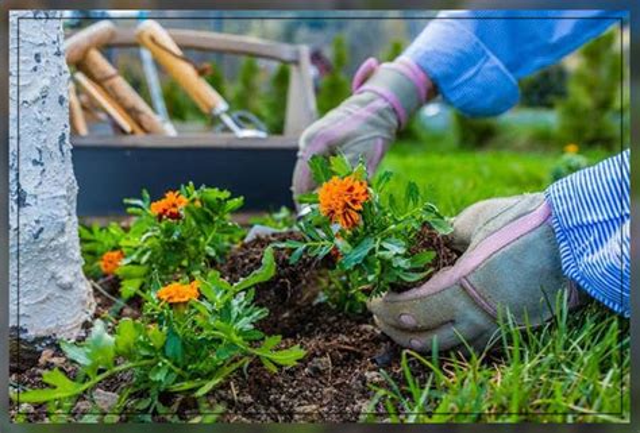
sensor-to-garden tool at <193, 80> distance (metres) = 2.0
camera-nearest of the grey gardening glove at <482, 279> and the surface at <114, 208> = grey gardening glove at <482, 279>
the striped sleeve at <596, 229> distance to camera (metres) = 1.4
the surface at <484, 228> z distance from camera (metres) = 1.5
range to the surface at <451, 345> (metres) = 1.5
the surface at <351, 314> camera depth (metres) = 1.6
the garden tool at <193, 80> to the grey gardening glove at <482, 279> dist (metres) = 0.7
